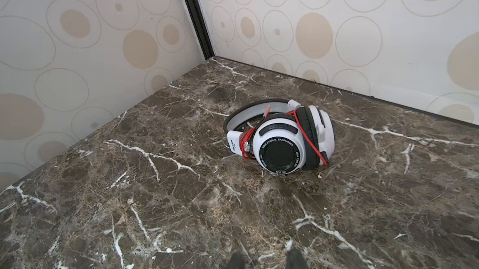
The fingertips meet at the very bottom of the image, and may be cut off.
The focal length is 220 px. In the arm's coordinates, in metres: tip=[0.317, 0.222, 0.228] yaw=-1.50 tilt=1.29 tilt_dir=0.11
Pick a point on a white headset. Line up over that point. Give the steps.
White headset: pixel (278, 138)
Where the gripper would land: below the image
Gap right in the image ≈ 0.006 m
Gap up in the image ≈ 0.207 m
Image right, in the arm's axes = (cos(yaw), sin(yaw)) = (cos(-1.50), sin(-1.50)) = (0.071, -0.997)
Image up, in the arm's axes = (-sin(yaw), cos(yaw)) = (0.997, 0.071)
Move = gap right × image right + gap up × image up = 0.006 × (0.071, -0.997) + 0.207 × (0.997, 0.071) = (0.207, 0.009) m
New position = tip + move = (0.317, 0.222) + (0.207, 0.009) = (0.524, 0.231) m
Distance to move = √(0.207² + 0.009²) = 0.207 m
Lined up before moving (within 0.02 m)? 0.207 ≥ 0.02, so no
